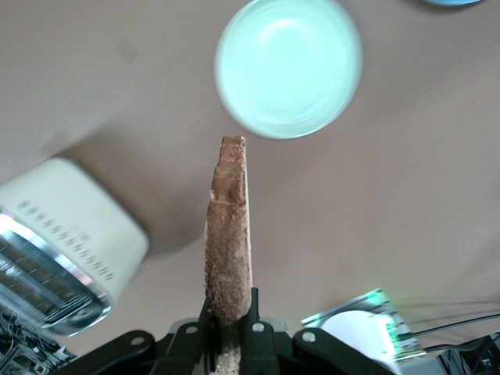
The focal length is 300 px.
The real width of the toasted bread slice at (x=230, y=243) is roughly 2 cm.
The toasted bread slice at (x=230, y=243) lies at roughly 12 cm from the camera.
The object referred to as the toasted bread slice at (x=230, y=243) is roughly 9 cm long.
